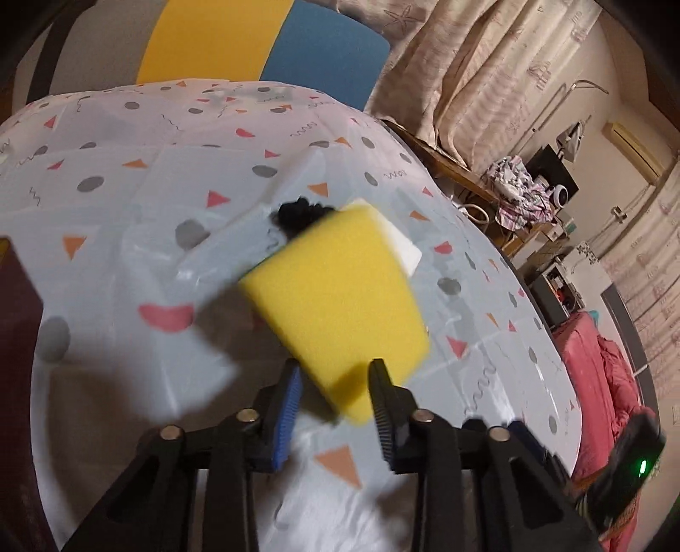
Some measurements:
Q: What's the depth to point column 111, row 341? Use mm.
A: about 106 mm
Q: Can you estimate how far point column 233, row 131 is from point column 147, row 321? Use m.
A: about 0.340 m
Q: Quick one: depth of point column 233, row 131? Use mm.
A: about 325 mm
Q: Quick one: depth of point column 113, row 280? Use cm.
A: about 12.3 cm
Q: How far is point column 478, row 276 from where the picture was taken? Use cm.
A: about 36.3 cm
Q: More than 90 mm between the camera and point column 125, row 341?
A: yes
